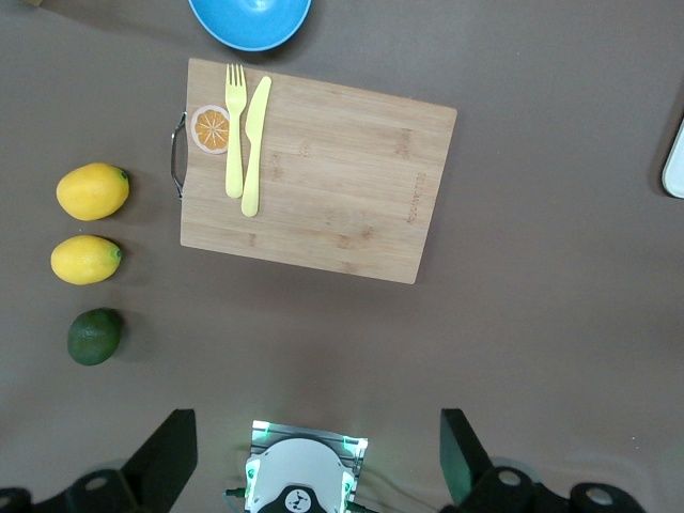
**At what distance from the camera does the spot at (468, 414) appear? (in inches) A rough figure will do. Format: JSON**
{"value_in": 26}

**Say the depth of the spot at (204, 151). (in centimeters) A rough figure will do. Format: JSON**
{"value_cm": 51}

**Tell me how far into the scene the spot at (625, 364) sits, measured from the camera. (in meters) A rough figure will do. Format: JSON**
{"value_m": 0.64}

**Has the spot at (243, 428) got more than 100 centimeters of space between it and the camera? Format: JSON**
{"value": false}

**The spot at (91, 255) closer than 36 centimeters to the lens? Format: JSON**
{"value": false}

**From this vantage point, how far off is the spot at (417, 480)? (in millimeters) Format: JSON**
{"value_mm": 711}

